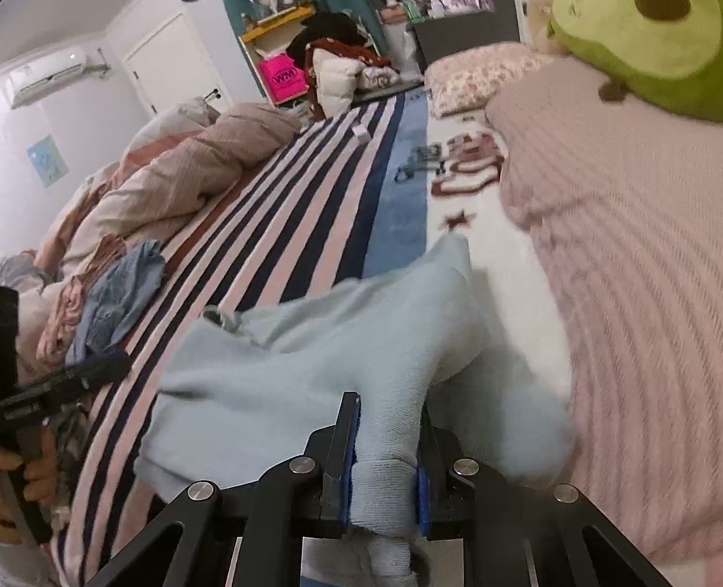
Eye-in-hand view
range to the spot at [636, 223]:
140 mm
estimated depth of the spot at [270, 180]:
753 mm
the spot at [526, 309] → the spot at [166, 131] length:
994 mm
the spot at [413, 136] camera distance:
608 mm
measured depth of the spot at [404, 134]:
637 mm
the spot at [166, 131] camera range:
750 mm
